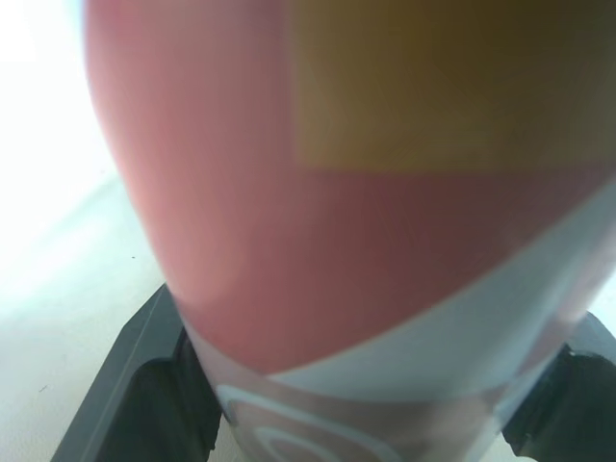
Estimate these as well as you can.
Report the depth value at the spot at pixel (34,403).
0.089 m
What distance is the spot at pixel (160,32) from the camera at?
0.046 m
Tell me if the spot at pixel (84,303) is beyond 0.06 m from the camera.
Yes
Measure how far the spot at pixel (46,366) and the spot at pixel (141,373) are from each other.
0.057 m
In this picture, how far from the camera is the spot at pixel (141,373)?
0.059 m
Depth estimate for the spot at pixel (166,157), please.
0.054 m
